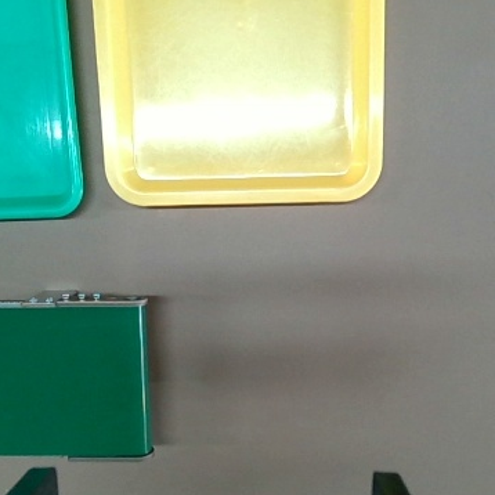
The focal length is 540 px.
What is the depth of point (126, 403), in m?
0.51
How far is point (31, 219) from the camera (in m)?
0.54
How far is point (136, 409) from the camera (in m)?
0.51
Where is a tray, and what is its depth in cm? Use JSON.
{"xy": [241, 62], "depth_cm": 51.5}
